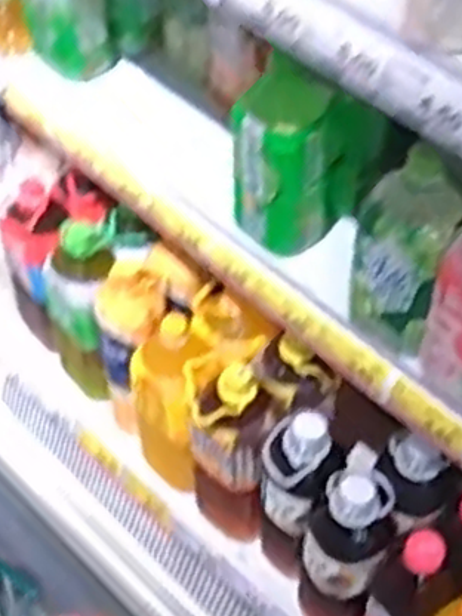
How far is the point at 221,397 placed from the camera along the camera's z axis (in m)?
1.070

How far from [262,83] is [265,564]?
65.6 cm

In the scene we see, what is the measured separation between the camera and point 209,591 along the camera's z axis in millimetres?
1273

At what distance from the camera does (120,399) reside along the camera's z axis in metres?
1.344

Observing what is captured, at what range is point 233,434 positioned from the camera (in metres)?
1.073

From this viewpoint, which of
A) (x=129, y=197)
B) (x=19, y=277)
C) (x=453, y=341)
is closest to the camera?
(x=453, y=341)

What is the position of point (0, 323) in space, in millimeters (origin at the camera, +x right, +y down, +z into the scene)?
(-372, 27, 1546)

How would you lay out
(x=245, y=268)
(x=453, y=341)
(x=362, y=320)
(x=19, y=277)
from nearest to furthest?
(x=453, y=341)
(x=362, y=320)
(x=245, y=268)
(x=19, y=277)

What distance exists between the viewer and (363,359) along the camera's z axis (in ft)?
3.022

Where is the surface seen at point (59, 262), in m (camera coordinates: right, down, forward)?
(-0.227, -0.059, 1.271)

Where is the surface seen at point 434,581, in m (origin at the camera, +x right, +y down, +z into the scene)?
(0.224, 0.301, 0.997)

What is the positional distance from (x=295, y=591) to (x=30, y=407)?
55.7 cm

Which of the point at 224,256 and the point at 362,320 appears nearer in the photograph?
the point at 362,320

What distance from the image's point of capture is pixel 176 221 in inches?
42.72

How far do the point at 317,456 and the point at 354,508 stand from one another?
8.4 cm

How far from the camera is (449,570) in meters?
0.994

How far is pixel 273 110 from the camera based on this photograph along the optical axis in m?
0.906

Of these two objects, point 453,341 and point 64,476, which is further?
point 64,476

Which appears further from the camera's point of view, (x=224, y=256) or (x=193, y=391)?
(x=193, y=391)

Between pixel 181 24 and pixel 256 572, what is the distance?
2.347 feet

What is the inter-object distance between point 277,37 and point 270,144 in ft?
0.514

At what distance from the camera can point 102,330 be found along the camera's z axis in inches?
47.60

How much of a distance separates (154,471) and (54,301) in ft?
0.912
